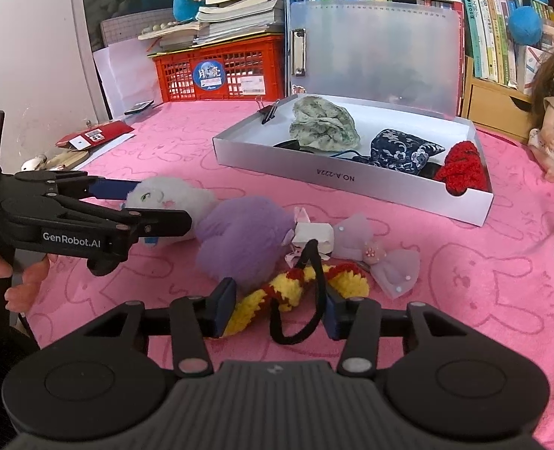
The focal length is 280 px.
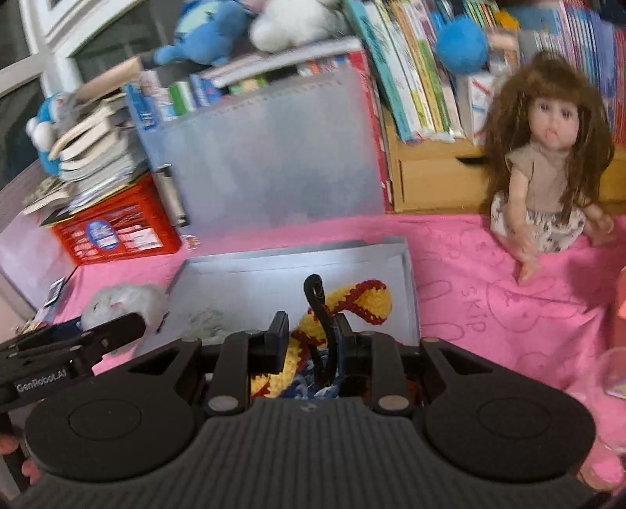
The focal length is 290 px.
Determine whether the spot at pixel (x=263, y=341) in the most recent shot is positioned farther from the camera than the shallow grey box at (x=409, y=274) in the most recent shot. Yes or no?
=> no
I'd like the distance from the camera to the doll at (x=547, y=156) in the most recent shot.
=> 0.238 metres.
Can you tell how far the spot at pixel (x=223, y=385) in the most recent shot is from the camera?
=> About 0.063 metres.
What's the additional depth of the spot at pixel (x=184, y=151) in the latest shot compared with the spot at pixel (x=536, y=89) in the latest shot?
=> 0.168 metres farther.
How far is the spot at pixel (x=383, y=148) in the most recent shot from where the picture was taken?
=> About 0.355 metres.
